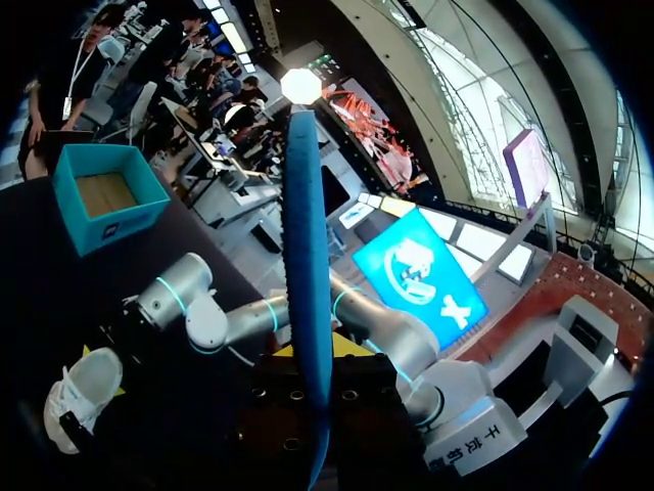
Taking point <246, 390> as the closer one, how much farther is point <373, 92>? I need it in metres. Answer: About 4.30 m.
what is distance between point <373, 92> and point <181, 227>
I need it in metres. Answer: About 6.30 m.
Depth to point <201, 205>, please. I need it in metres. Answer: About 2.32 m.
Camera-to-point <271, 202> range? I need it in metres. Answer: About 3.94 m.
